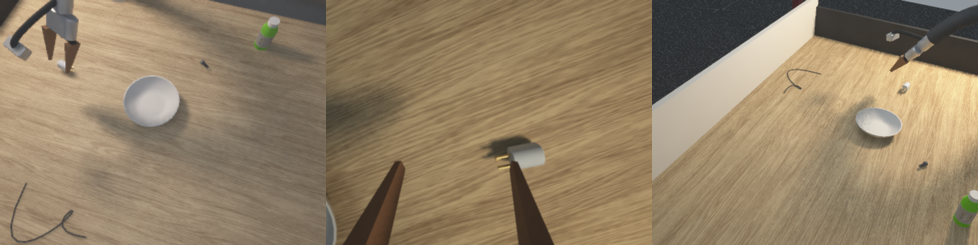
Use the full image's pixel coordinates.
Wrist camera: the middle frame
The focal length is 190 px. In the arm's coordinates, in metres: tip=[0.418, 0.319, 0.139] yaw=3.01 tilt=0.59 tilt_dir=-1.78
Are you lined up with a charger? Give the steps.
Charger: pixel (523, 156)
Where the gripper would land: (460, 128)
Offset right in the image ≈ 0.070 m
Offset up in the image ≈ -0.025 m
Image right, in the arm's axes = (cos(yaw), sin(yaw)) = (cos(3.01), sin(3.01)) = (-0.991, 0.131)
Image up, in the arm's axes = (-sin(yaw), cos(yaw)) = (-0.131, -0.991)
Move = offset right × image right + offset up × image up = 0.070 × (-0.991, 0.131) + (-0.025) × (-0.131, -0.991) = (-0.066, 0.034) m
Goal = tip + move = (0.418, 0.319) + (-0.066, 0.034) = (0.352, 0.353) m
Distance to move = √((-0.066)² + 0.034²) = 0.074 m
Lined up (within 0.02 m)? 0.074 ≥ 0.02, so no
